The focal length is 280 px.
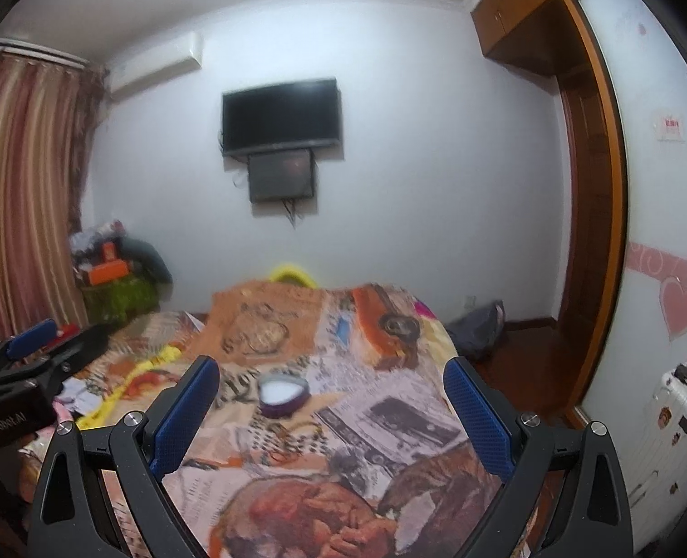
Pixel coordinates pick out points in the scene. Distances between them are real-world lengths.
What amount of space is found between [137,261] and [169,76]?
1.377 meters

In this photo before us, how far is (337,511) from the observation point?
9.09 inches

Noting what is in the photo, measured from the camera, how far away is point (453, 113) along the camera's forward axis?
1462mm

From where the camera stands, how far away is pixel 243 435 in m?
0.373

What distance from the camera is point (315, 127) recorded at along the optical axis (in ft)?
4.733

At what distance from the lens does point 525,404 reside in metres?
1.127

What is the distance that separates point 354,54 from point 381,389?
72.76 inches

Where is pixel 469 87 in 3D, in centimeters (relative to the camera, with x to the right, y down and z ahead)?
(85.3, -126.3, 140.3)

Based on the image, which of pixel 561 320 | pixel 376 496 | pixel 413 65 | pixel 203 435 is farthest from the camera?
pixel 561 320

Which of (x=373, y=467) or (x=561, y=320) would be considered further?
(x=561, y=320)

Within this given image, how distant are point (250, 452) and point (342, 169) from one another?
5.043 feet

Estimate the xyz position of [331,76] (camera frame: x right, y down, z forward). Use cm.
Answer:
(-5.3, -125.7, 141.0)

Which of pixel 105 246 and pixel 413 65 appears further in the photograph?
pixel 413 65

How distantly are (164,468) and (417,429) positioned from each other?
405 mm

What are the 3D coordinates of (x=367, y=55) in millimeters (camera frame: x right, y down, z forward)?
(174, -1424, 1362)

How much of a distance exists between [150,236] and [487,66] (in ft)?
8.882

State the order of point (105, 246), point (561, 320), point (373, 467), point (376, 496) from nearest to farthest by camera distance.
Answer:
1. point (376, 496)
2. point (373, 467)
3. point (105, 246)
4. point (561, 320)

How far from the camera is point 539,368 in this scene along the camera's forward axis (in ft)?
4.518

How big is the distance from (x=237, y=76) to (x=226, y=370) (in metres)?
1.776

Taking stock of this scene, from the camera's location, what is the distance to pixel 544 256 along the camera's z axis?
5.579 ft

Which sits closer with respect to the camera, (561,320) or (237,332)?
(237,332)

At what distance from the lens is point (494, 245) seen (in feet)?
5.538

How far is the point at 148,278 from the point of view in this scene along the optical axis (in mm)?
1607
